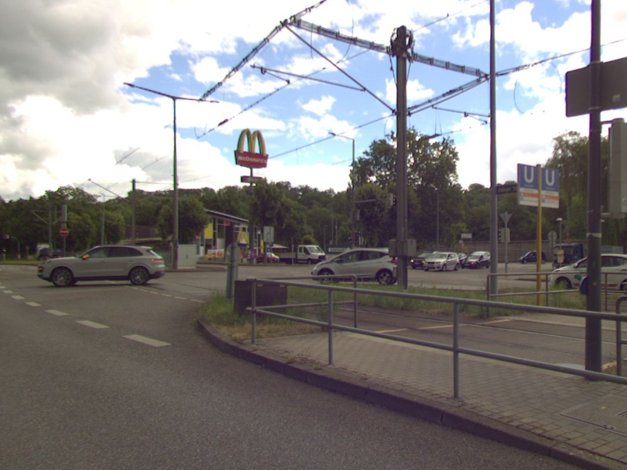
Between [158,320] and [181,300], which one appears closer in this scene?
[158,320]

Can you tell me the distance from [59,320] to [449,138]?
66320 millimetres

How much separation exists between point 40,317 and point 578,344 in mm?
12066

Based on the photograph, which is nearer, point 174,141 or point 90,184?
point 174,141

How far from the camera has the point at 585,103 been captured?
5802 millimetres

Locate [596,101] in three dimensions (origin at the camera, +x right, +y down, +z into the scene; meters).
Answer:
(2.89, -1.33, 5.56)

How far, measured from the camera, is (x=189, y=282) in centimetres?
2982

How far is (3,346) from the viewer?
386 inches

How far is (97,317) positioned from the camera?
45.8 ft

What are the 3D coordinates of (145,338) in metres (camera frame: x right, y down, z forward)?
(-2.88, 1.74, 10.27)

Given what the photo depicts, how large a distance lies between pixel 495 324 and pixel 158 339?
6.12 m

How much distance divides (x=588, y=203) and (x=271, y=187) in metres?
57.7

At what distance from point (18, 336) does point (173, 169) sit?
28.4 meters

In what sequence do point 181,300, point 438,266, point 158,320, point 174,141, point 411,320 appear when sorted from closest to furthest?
1. point 411,320
2. point 158,320
3. point 181,300
4. point 174,141
5. point 438,266

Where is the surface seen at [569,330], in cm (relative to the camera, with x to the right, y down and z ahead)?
(449, 163, 956)

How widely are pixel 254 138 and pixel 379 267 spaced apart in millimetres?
45600

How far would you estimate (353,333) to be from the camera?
9300mm

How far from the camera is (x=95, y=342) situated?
32.7 feet

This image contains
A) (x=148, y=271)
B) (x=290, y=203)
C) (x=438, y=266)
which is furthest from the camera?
(x=290, y=203)

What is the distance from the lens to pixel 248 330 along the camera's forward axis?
9567 mm

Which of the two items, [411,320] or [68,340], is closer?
[68,340]

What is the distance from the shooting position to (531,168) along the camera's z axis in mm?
12570

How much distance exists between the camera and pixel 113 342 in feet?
32.3
